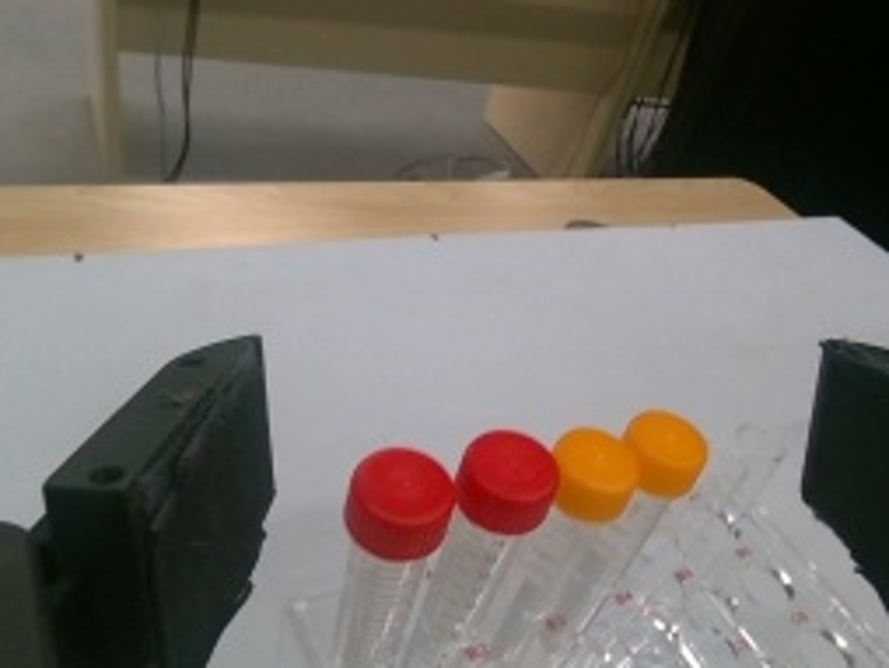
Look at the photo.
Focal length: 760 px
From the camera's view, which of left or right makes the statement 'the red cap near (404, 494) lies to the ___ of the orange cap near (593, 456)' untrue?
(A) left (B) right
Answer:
(B)
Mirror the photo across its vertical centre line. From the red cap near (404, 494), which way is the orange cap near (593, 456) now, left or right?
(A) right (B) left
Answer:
(B)
